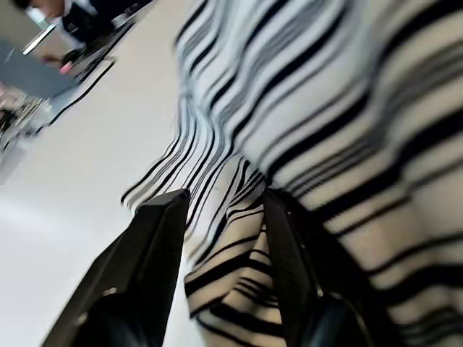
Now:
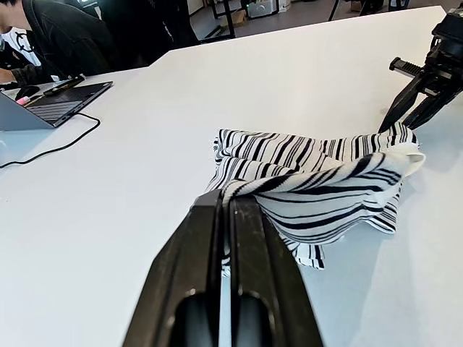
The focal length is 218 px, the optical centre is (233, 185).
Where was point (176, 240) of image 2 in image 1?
on the gripper
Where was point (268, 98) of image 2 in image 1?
out of view
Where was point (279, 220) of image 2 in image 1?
moved
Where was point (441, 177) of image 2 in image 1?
out of view
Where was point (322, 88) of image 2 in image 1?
out of view
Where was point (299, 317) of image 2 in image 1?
on the gripper
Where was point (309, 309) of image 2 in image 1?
on the gripper
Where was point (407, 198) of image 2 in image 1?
out of view
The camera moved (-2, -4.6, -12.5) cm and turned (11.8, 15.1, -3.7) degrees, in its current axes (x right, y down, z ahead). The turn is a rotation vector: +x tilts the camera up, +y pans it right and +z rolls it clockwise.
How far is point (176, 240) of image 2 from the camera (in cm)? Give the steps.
Same point in image 1: it moves with the camera, so can't triangulate
Depth by eye: about 6.4 cm
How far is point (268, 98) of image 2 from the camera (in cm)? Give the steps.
Same point in image 1: out of view, so can't triangulate
Depth by eye: about 41.7 cm
